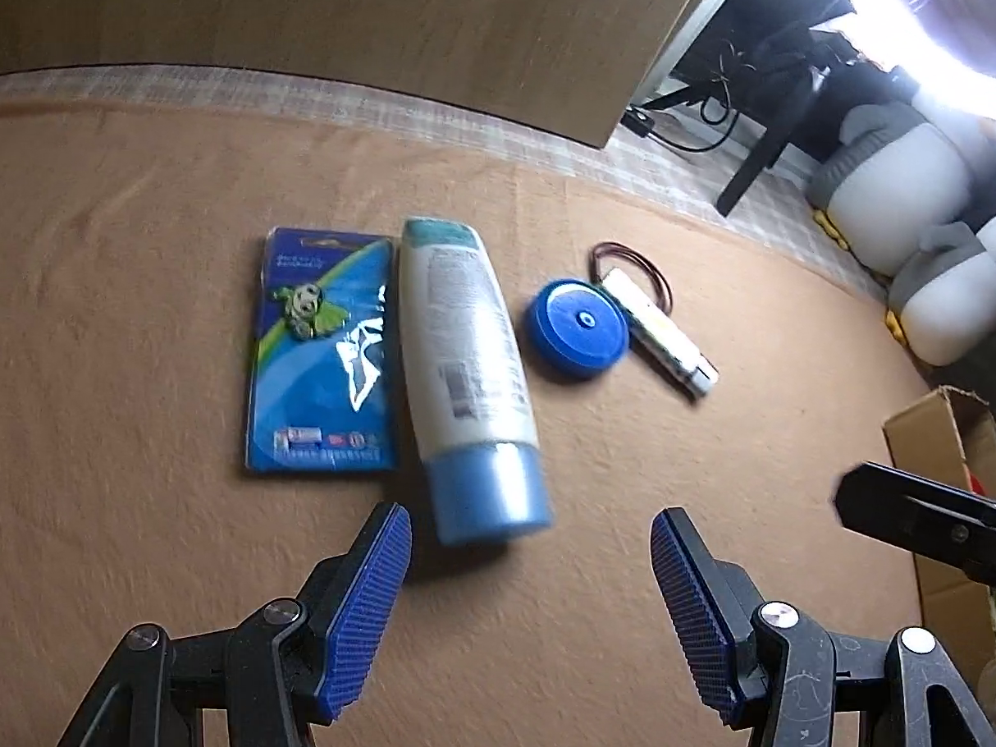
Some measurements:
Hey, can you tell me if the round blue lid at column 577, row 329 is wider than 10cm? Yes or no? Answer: no
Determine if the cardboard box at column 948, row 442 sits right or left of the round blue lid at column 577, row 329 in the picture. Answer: right
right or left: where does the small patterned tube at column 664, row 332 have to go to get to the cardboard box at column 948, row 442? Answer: right
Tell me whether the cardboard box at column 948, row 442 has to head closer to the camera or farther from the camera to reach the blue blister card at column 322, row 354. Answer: closer
